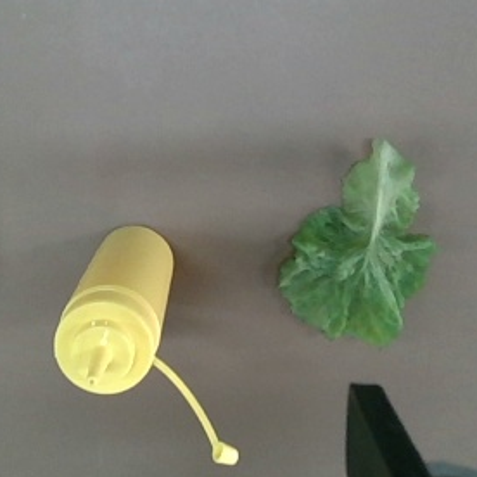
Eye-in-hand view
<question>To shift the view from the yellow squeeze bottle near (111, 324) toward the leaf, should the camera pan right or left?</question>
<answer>right</answer>
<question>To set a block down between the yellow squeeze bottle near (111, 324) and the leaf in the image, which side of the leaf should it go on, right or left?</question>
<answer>left</answer>
